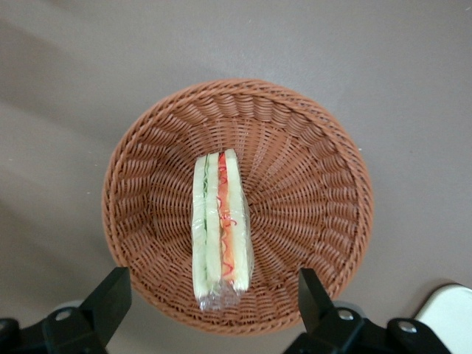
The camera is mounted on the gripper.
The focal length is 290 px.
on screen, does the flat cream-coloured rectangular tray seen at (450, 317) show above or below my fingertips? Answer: below
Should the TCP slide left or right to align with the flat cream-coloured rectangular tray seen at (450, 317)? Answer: right
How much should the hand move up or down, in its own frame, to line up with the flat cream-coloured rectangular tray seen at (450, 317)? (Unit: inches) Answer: down: 6.6 inches
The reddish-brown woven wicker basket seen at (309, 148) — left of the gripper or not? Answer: no
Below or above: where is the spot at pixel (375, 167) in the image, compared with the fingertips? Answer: above
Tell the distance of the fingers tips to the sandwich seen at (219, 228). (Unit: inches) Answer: 4.2 inches
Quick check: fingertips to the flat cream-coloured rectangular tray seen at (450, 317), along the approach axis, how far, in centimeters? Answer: 19.7 centimeters
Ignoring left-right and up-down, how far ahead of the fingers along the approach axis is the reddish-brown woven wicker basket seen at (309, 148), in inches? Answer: 7.1 inches
